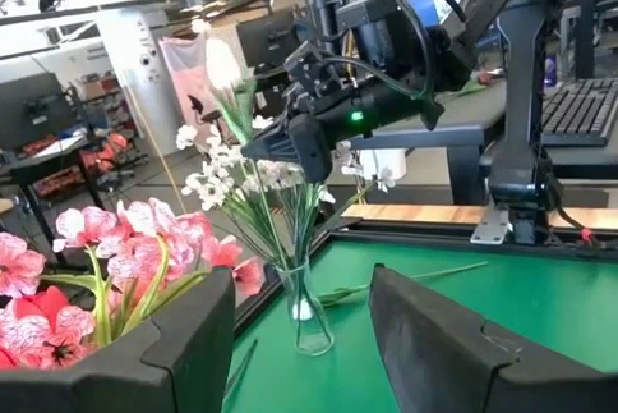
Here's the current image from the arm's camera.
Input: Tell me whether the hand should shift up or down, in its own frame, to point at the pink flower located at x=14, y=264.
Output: down
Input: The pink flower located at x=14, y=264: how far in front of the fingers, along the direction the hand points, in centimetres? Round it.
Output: 11
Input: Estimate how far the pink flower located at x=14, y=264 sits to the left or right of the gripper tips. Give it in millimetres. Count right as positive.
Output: -151
